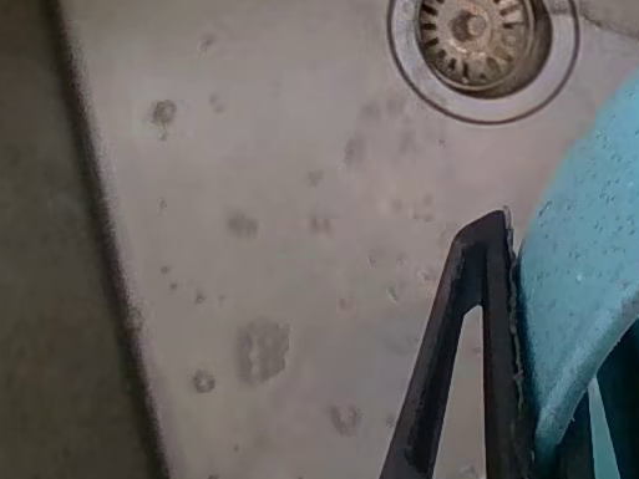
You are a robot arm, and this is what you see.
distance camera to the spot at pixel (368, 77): 495 mm
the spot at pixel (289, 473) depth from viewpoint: 462 mm
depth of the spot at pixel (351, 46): 497 mm
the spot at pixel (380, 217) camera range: 482 mm
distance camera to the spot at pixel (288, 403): 468 mm
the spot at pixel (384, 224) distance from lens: 482 mm
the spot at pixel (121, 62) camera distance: 497 mm
